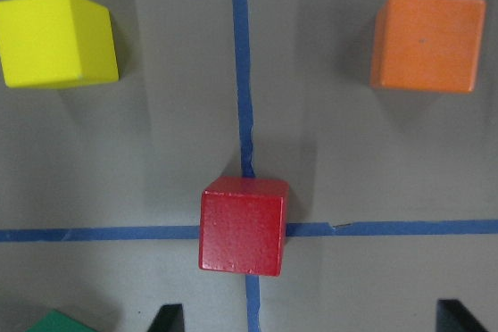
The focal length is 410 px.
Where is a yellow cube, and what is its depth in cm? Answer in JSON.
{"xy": [55, 43], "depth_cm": 23.7}
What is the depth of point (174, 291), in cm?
30.6
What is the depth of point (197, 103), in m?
0.283
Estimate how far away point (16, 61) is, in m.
0.240
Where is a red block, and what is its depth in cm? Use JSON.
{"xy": [244, 210], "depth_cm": 23.9}
